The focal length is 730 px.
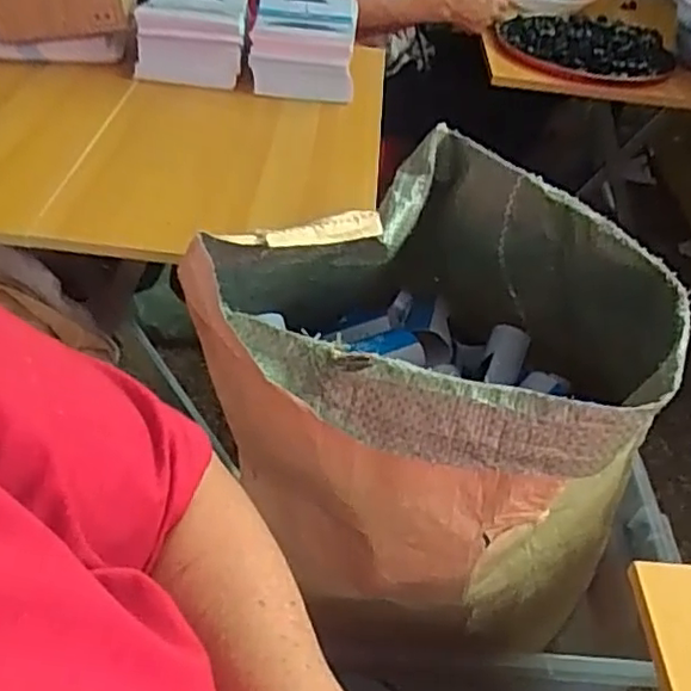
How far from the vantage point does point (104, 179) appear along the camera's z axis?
105.7 centimetres

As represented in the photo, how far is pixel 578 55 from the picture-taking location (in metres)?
1.257

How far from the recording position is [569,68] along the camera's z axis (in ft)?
4.114

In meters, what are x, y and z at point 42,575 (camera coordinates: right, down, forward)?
(-0.078, 0.060, 0.183)

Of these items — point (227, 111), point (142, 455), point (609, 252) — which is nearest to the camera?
point (142, 455)

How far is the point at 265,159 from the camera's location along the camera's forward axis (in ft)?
3.304

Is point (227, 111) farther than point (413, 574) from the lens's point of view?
Yes

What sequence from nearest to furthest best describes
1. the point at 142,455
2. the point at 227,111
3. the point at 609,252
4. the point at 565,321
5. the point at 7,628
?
the point at 7,628 < the point at 142,455 < the point at 609,252 < the point at 565,321 < the point at 227,111

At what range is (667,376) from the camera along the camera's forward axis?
0.397 meters

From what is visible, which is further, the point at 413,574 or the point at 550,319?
the point at 550,319

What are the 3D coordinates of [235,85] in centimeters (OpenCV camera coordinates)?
(-13.5, -31.6, 93.9)

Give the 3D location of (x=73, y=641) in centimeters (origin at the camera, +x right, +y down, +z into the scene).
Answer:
(-7.0, 7.7, 18.1)

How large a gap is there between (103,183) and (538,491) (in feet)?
2.756

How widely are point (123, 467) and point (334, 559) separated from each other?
1.013 feet

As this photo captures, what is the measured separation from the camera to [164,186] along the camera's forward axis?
105.1 centimetres

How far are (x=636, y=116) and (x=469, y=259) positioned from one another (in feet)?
4.063

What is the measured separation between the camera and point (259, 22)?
3.223ft

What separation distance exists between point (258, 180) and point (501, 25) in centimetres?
72.3

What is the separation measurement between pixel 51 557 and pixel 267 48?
34.07 inches

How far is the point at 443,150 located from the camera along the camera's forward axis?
0.689 m

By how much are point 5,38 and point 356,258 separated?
0.593m

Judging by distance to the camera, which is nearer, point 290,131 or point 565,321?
point 565,321

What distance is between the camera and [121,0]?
0.888 meters
